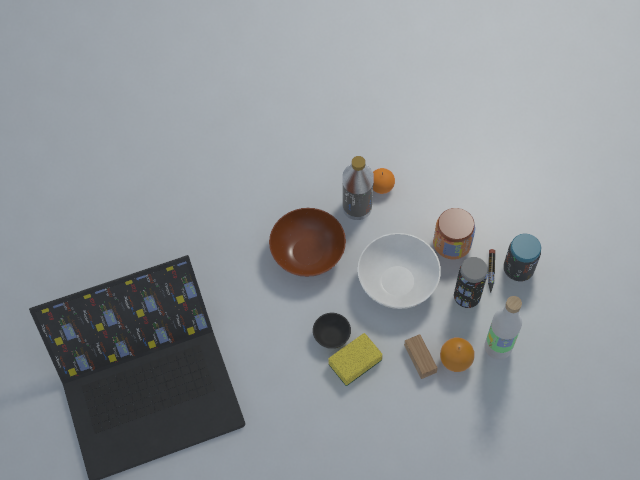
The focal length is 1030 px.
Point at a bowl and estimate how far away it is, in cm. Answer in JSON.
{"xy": [331, 330], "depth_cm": 225.2}
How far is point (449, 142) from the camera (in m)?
2.475
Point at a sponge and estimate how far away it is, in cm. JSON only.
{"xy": [355, 359], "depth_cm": 218.9}
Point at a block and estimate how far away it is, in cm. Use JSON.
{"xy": [420, 356], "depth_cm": 219.3}
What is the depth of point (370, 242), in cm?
235.5
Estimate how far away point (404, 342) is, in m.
2.222
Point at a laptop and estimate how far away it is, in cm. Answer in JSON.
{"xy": [139, 367], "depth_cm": 221.2}
